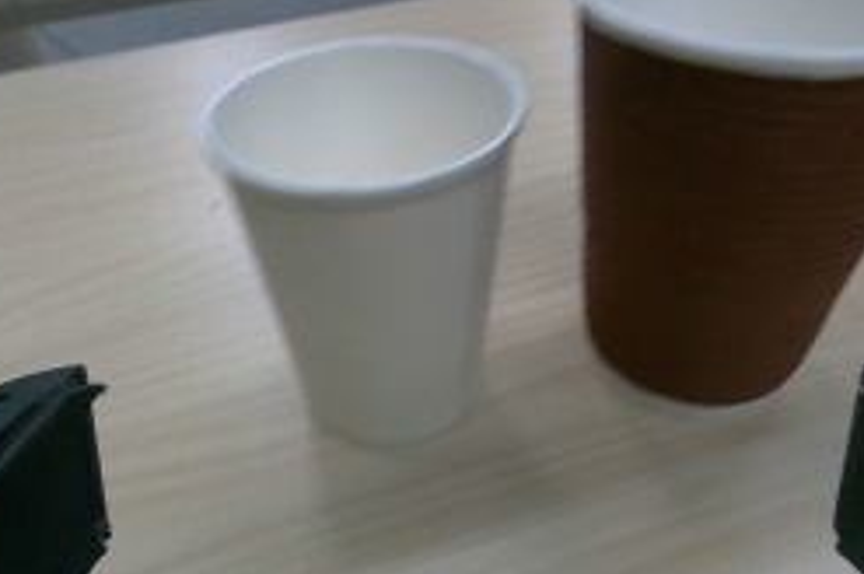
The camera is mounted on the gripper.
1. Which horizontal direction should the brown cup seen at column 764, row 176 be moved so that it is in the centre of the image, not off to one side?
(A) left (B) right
A
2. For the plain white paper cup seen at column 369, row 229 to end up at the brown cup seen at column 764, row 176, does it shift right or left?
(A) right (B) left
A
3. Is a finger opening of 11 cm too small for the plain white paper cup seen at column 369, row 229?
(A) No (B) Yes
A
